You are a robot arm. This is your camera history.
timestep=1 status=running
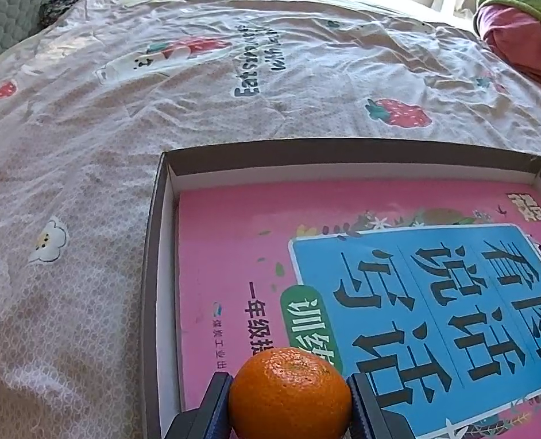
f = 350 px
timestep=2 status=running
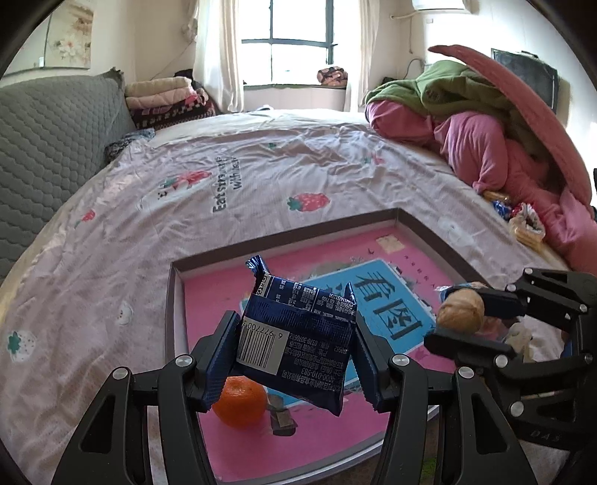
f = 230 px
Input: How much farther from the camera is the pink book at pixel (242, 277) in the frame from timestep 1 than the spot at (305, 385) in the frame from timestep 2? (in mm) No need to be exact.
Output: 77mm
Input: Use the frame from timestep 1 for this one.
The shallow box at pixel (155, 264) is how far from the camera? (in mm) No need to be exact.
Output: 143mm
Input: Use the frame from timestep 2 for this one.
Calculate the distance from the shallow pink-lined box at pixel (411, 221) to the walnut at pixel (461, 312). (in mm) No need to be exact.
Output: 210mm
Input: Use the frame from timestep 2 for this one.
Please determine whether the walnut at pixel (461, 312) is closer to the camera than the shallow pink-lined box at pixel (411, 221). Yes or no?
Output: yes
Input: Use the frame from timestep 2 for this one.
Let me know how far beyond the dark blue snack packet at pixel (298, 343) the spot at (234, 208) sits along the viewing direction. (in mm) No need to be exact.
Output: 255mm
